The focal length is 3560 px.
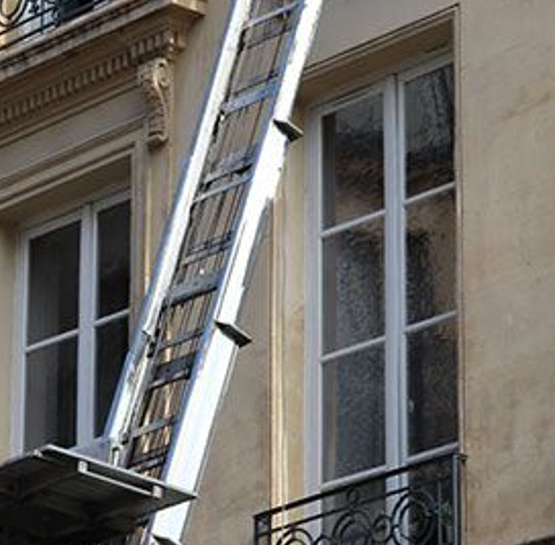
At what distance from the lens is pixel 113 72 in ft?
63.6

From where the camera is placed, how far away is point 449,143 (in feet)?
58.0

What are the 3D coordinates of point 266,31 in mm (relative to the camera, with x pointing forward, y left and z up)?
(16930, 53, 1146)

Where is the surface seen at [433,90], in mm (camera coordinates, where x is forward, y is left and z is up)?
(17876, -784, 912)

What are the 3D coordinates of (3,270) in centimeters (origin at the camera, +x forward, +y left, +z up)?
(2010, 155, 1)

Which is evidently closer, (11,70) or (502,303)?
(502,303)

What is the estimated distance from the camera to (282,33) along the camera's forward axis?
52.6ft

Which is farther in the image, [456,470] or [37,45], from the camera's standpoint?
[37,45]

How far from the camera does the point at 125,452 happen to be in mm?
13930

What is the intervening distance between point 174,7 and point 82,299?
178 cm

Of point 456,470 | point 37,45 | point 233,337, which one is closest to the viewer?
point 233,337

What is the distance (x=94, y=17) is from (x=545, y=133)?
3.44 meters

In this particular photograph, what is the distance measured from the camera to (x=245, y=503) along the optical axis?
1780 centimetres

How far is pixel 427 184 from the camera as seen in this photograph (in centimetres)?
1779

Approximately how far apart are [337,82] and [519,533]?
3050 mm

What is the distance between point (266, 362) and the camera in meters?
18.0

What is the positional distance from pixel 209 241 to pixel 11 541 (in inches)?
91.2

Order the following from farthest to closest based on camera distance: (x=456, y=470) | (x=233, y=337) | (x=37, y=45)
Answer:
(x=37, y=45), (x=456, y=470), (x=233, y=337)

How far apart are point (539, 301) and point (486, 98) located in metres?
1.19

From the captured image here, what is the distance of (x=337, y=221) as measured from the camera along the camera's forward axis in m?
18.2

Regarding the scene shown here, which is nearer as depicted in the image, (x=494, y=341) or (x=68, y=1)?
(x=494, y=341)

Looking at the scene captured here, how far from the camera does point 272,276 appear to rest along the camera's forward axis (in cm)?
1813

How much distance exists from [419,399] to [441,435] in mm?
293
